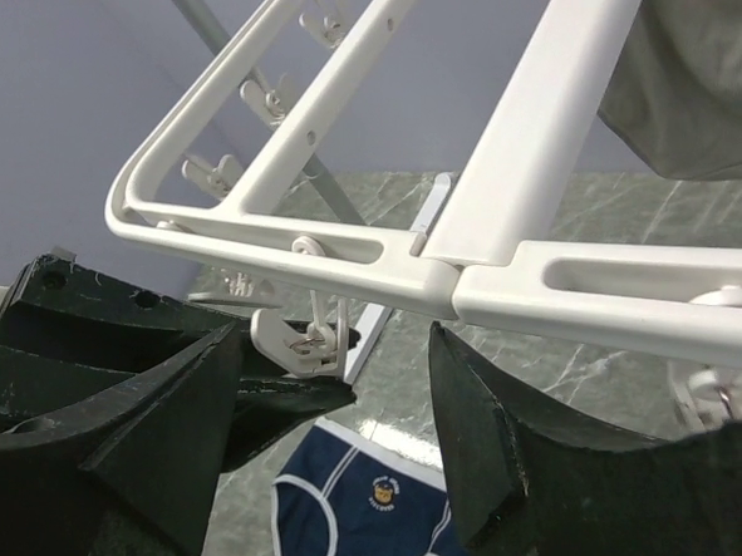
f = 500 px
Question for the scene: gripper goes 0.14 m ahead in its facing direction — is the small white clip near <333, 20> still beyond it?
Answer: yes
